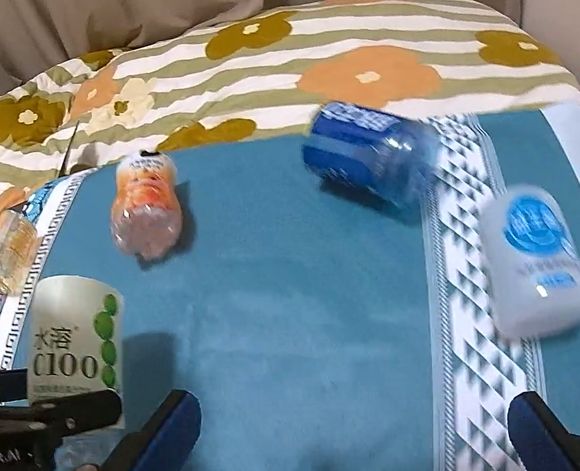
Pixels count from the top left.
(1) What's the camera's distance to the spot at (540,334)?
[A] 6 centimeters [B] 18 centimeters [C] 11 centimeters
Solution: B
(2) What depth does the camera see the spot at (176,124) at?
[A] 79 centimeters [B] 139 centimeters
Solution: A
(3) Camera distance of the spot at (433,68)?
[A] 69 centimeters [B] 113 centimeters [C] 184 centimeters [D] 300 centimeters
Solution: A
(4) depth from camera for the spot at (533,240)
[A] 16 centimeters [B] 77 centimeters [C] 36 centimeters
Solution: A
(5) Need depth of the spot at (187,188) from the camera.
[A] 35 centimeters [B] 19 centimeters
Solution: A
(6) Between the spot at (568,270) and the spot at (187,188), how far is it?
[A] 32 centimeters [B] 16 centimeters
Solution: A
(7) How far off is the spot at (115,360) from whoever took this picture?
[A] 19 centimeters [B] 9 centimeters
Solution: A
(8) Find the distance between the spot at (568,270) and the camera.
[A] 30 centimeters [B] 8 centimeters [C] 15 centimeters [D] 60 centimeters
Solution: C
